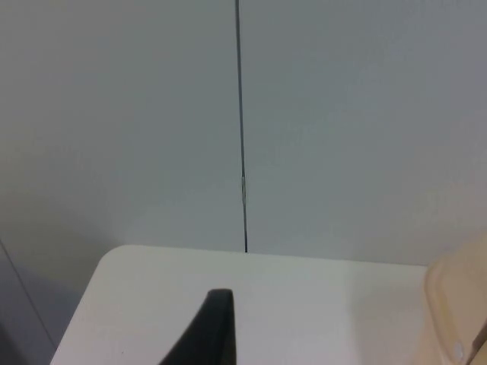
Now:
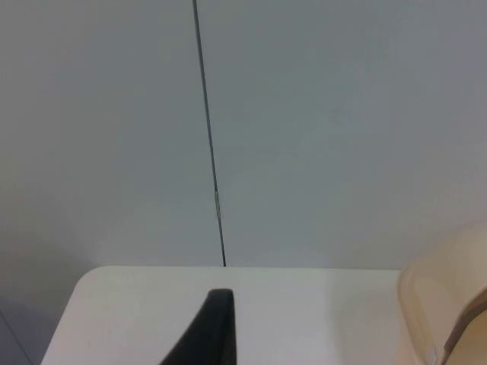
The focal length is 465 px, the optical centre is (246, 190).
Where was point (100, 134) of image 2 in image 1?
[132, 114]
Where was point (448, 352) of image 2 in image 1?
[476, 348]
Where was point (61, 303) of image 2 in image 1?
[83, 280]
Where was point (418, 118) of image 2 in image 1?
[455, 112]
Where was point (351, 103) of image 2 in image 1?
[387, 94]
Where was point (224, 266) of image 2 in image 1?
[246, 252]
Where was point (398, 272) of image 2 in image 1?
[424, 269]
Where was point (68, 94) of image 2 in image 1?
[104, 72]
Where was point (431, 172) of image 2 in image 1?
[464, 168]
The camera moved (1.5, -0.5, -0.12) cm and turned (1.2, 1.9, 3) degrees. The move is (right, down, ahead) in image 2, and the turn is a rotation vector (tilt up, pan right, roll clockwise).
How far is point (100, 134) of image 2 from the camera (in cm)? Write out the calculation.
Same point in image 1: (132, 114)
Lens distortion: small
Without the rotation = (132, 114) rotated by (-1.2, -1.9, -3) degrees = (112, 130)
Shift in x = 112 - 100 = 12 px
Pixels from centre = 112 - 246 = -134 px
Depth = (focal length * move right - pixels from centre * move ahead) / shift = (465 * 1.5 - (-134) * (-0.12)) / 12 = (697.5 - 16.08) / 12 = 681.42 / 12 = 56.8 cm
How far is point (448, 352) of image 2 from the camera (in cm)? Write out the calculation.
Same point in image 1: (476, 348)
Lens distortion: small
Without the rotation = (476, 348) rotated by (-1.2, -1.9, -3) degrees = (467, 345)
Shift in x = 467 - 448 = 19 px
Pixels from centre = 467 - 246 = 221 px
Depth = (focal length * move right - pixels from centre * move ahead) / shift = (465 * 1.5 - 221 * (-0.12)) / 19 = (697.5 - (-26.52)) / 19 = 724.02 / 19 = 38.1 cm
